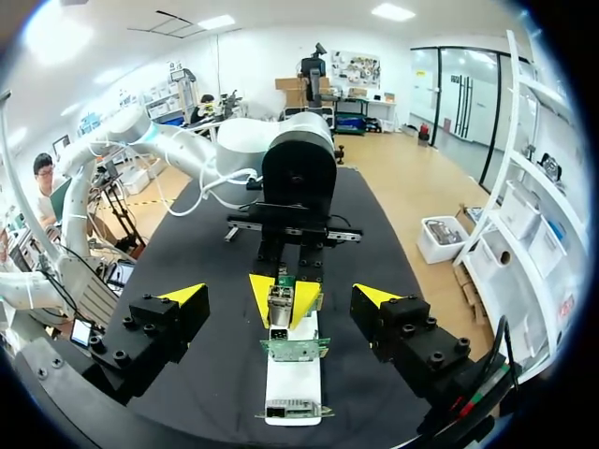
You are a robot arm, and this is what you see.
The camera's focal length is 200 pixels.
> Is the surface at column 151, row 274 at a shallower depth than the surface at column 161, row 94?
yes
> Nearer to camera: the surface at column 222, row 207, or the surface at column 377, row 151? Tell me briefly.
It's the surface at column 222, row 207.
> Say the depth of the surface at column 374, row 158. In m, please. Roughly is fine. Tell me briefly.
Close to 2.4 m.
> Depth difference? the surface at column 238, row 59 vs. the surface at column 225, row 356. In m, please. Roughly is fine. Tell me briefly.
Just about 2.3 m.
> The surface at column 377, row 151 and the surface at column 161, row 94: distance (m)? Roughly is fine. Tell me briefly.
I get 4.1 m.
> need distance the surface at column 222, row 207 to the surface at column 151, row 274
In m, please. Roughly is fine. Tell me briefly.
Close to 0.3 m.
